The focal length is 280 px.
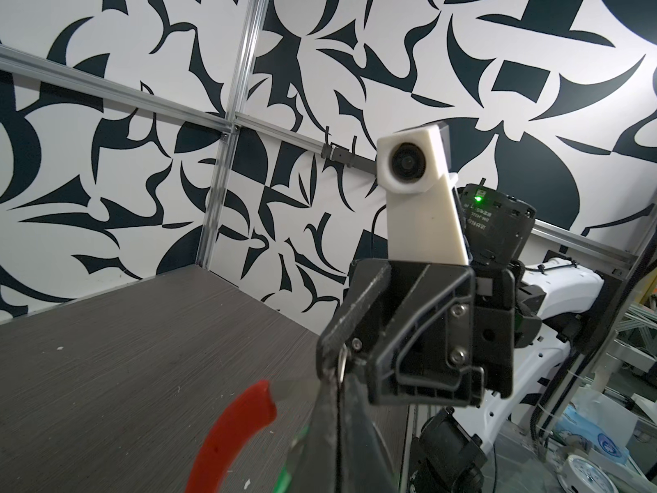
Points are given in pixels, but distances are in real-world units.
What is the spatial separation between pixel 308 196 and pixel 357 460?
0.747 metres

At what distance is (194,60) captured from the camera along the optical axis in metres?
0.659

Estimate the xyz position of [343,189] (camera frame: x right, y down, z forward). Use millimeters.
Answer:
(42, -147, 745)

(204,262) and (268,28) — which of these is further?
(204,262)

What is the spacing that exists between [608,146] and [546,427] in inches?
23.45

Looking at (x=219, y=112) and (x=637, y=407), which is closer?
(x=219, y=112)

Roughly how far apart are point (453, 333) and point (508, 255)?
0.106m

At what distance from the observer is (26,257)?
527 mm

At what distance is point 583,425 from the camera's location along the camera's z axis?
0.665 metres

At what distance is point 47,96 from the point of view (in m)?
0.467

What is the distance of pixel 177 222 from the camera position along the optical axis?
806mm

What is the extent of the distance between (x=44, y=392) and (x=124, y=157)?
0.425m

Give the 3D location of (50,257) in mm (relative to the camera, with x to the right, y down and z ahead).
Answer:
(-545, 20, 560)

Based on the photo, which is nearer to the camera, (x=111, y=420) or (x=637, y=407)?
(x=111, y=420)

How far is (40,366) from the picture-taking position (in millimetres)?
459

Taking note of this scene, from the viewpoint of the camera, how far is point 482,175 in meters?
0.624

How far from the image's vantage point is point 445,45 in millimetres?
609
